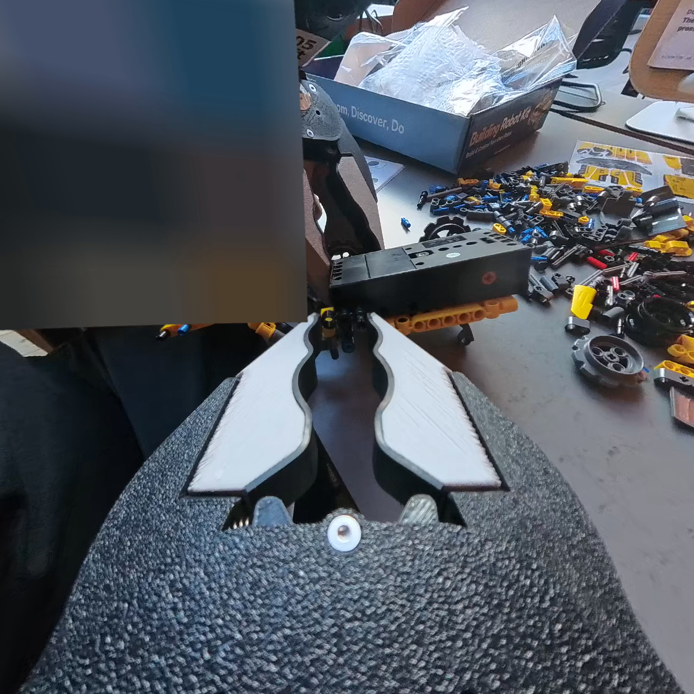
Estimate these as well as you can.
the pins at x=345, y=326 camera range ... 15 centimeters
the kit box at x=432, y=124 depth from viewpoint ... 33 centimeters
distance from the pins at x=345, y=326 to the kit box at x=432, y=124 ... 32 centimeters
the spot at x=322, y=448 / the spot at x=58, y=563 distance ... 16 centimeters
